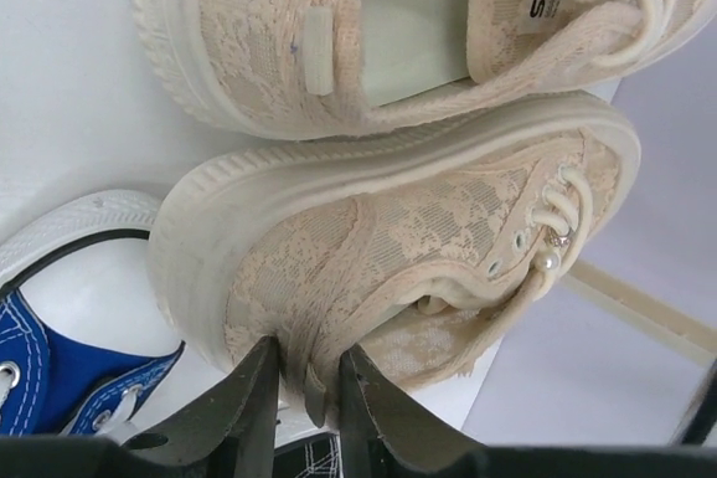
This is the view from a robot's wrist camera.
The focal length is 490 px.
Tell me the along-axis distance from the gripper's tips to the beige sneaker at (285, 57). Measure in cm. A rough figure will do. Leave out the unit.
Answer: 4
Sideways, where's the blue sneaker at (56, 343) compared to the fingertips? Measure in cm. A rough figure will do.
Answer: left 9
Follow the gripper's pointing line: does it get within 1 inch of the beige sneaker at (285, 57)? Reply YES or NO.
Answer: NO.
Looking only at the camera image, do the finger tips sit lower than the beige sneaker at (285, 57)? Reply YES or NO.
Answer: YES.
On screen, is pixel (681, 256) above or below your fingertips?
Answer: Above.
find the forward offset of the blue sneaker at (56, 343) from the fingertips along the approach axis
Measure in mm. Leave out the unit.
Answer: 14
